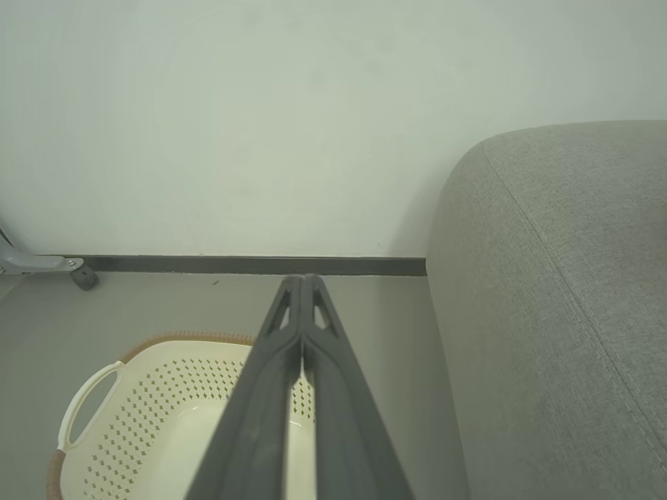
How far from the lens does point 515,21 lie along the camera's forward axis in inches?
17.74

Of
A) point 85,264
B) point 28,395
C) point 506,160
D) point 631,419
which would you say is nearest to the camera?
point 631,419

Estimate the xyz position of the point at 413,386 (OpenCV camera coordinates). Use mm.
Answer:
(130, 220, 542)

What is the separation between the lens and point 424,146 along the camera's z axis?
0.56 meters

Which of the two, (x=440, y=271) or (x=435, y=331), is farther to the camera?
(x=435, y=331)

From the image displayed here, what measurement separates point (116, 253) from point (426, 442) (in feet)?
2.54

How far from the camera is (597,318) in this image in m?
0.22

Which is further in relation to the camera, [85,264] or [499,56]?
[85,264]

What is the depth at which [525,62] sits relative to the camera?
0.48m

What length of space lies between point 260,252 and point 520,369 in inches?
22.82

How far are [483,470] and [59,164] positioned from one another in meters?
0.85

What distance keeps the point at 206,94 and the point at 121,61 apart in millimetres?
138

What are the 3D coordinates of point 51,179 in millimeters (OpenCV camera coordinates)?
(-585, -148, 679)

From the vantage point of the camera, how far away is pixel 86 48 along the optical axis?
52.3 cm

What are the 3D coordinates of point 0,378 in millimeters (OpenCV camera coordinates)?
(-648, 247, 592)

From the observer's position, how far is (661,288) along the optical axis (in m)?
0.21

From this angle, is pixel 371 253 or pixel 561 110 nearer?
pixel 561 110

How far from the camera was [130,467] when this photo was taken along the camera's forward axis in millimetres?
425

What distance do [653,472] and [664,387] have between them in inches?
1.76

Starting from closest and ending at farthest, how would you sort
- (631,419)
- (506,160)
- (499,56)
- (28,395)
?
1. (631,419)
2. (506,160)
3. (499,56)
4. (28,395)

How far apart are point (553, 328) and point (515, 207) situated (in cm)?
13.9

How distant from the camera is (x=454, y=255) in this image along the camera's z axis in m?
0.44

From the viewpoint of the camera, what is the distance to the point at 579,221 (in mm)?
282
